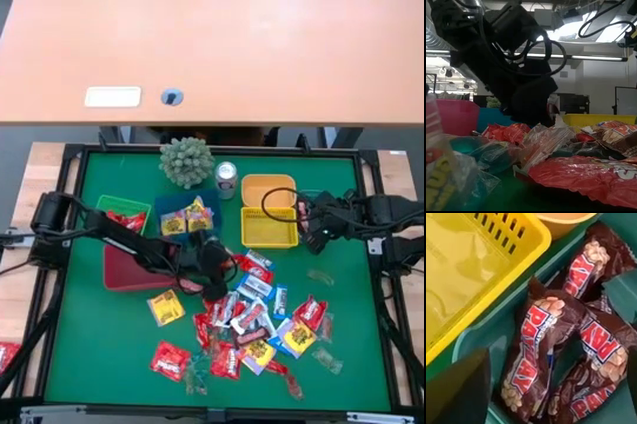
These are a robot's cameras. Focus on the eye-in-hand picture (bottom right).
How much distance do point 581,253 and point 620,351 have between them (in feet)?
0.213

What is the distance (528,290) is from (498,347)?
5.3 centimetres

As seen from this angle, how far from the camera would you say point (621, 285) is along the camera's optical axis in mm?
252

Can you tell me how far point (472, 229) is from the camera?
0.236 meters

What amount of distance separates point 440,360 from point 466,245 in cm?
8.2

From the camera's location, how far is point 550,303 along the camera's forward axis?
0.194 meters

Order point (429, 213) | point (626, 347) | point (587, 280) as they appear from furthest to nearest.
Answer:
1. point (429, 213)
2. point (587, 280)
3. point (626, 347)

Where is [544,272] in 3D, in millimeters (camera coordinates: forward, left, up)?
(203, -8, 29)

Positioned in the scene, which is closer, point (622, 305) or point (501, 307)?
point (501, 307)

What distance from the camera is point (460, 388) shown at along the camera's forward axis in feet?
0.246

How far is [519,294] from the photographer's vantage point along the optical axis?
0.202m

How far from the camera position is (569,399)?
20.4cm

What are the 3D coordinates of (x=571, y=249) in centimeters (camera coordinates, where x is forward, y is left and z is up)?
(20.9, -2.6, 4.4)

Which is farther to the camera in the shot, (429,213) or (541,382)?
(429,213)

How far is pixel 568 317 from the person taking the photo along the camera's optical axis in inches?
7.52

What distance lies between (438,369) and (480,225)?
105mm

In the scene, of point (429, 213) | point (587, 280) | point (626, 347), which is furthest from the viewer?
point (429, 213)

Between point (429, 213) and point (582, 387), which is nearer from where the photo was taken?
point (582, 387)

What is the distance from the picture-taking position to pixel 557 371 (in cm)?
22.1

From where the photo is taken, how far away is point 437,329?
0.729 feet

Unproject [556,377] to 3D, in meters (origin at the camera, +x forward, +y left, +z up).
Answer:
(0.218, -0.017, -0.039)

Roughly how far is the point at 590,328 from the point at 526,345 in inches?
1.55

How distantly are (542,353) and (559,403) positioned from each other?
3.6 cm
